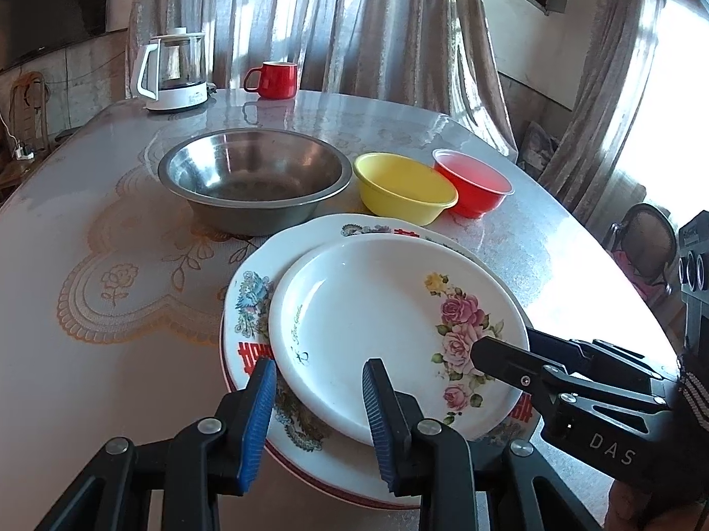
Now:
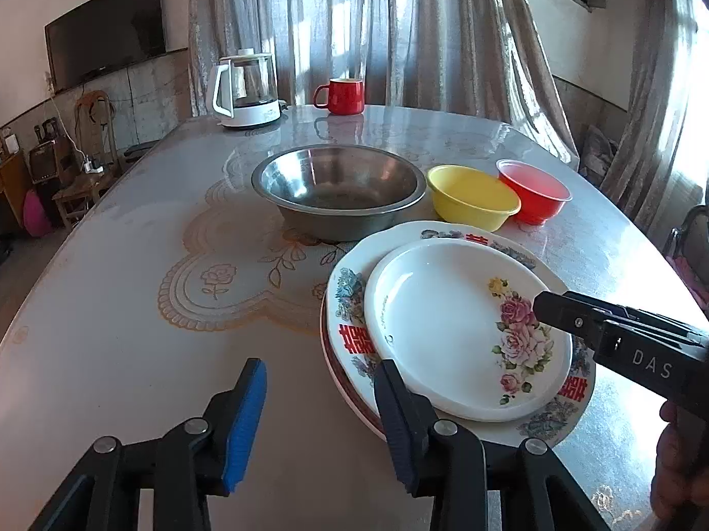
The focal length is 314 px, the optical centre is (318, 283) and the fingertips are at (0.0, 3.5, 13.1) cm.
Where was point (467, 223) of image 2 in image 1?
[397, 217]
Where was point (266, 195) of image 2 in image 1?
[171, 186]
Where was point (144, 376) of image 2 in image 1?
[42, 396]
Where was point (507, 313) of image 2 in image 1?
[449, 313]
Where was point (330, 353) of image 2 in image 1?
[228, 377]
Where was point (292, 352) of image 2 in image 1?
[191, 368]
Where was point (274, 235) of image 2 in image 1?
[182, 230]
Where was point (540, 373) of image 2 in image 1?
[491, 382]
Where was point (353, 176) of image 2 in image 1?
[272, 163]
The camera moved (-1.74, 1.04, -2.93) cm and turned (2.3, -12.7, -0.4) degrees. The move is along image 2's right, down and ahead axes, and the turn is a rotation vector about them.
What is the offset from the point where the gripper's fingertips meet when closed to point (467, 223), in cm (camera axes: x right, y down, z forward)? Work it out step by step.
Match in image 1: (397, 217)
Lens distortion: too large to triangulate
Estimated depth: about 29.8 cm
Right of the camera: about 15.6 cm
Down from the camera: about -6.2 cm
From the fingertips = (right, down, depth) - fingertips = (15.6, -6.2, 29.8) - (0.0, 3.5, 13.1) = (15.6, -9.7, 16.7) cm
Would the fingertips close on that exact spot? no
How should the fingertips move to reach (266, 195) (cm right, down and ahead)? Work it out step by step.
Match in image 1: (171, 186)
Lens distortion: too large to triangulate
Estimated depth: about 26.7 cm
Right of the camera: about -4.6 cm
Down from the camera: about -7.7 cm
From the fingertips = (right, down, depth) - fingertips = (-4.6, -7.7, 26.7) - (0.0, 3.5, 13.1) = (-4.6, -11.2, 13.6) cm
Would the fingertips close on that exact spot? no
